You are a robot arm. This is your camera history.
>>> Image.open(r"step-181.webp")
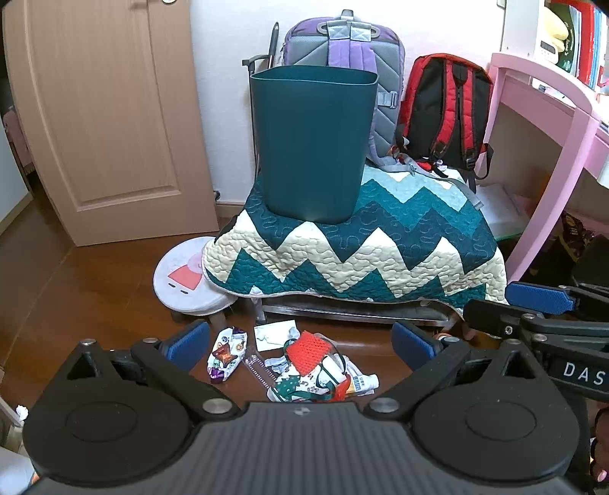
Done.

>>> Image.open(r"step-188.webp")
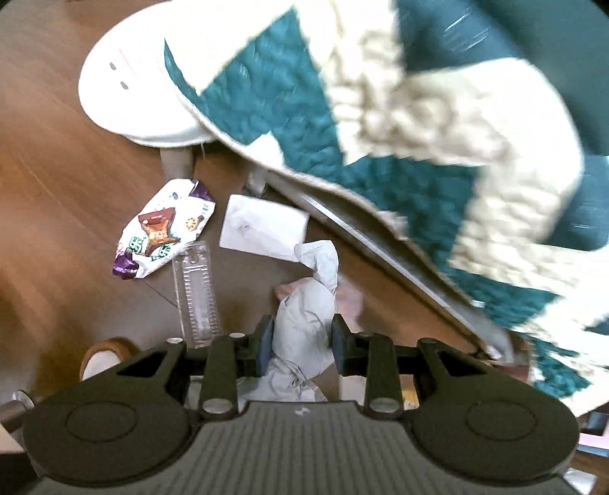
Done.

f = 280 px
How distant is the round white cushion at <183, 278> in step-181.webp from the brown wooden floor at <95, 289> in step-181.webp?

529 millimeters

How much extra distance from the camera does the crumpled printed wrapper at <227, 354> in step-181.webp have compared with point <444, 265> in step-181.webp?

191 millimeters

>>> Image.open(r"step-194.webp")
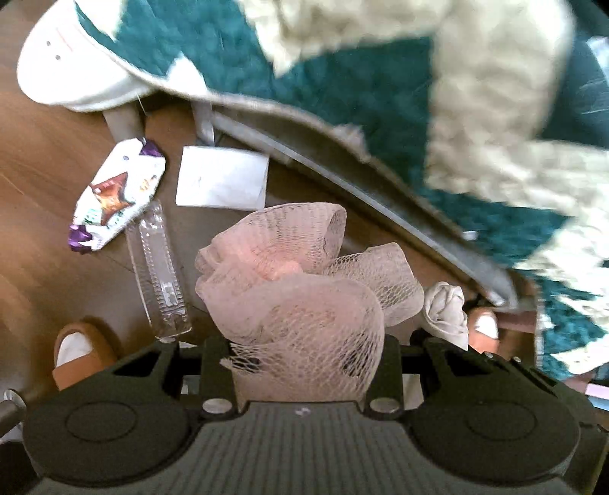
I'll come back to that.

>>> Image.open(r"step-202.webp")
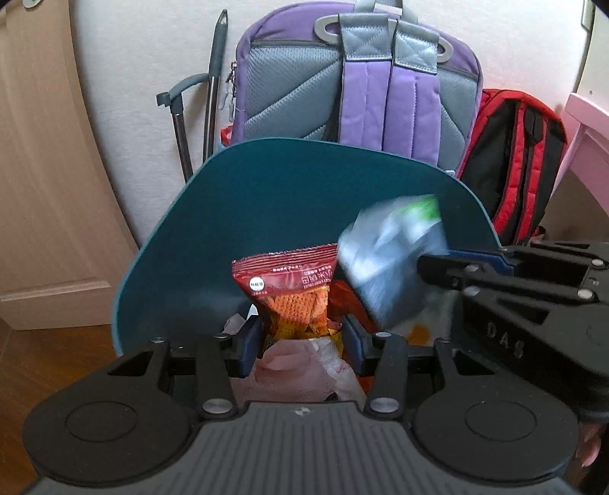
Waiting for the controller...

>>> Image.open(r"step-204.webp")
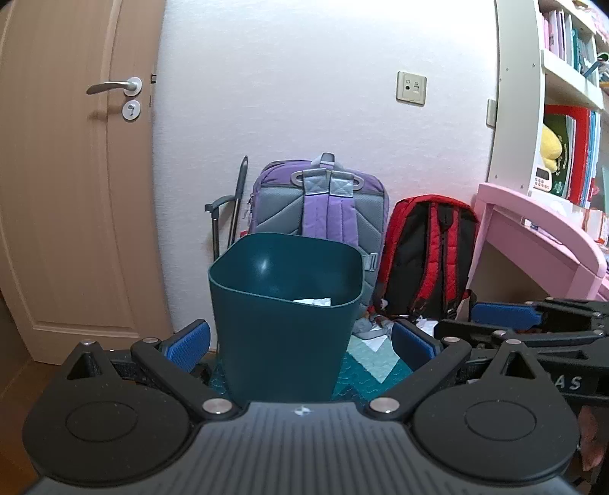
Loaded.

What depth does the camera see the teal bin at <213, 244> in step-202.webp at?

235 millimeters

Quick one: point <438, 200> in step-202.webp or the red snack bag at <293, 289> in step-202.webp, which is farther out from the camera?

point <438, 200> in step-202.webp

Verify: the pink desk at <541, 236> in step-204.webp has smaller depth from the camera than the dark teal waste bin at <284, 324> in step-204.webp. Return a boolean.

false

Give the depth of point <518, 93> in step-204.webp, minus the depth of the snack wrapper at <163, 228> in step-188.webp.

124 millimeters

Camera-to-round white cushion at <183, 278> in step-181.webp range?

751 millimeters

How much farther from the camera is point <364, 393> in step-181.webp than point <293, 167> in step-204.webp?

101 millimeters

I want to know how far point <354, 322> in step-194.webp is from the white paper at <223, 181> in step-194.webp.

333 millimeters

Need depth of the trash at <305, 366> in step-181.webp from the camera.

643 millimeters

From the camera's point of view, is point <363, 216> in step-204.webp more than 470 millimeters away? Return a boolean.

true

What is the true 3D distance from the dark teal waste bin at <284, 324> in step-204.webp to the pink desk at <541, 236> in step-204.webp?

590 millimeters

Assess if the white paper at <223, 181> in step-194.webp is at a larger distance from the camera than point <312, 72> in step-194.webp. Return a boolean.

true

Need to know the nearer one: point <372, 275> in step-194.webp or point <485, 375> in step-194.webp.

point <485, 375> in step-194.webp

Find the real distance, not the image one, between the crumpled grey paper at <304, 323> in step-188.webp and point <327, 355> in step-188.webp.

20 millimeters

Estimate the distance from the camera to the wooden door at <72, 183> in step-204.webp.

594 millimeters

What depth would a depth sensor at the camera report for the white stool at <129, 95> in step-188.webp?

244 millimeters

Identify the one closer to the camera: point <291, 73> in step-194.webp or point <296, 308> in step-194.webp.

point <296, 308> in step-194.webp

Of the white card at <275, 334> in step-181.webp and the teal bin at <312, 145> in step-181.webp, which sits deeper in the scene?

the white card

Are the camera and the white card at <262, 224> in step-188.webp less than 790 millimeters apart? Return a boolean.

true

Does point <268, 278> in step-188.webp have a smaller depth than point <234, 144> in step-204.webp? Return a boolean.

true

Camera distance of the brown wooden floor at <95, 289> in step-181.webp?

921 millimeters

